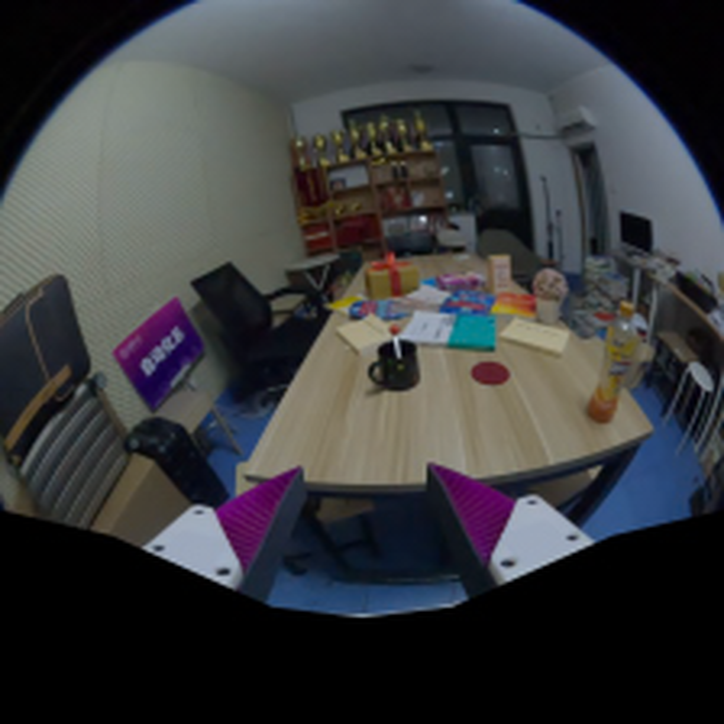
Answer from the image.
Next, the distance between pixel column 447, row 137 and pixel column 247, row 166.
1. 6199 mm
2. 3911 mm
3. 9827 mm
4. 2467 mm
4.
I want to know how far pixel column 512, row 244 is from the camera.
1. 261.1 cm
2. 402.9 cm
1.
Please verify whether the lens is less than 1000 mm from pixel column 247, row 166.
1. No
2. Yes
1.
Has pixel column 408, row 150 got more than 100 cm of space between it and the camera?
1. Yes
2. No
1.
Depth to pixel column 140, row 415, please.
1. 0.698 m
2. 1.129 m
2.
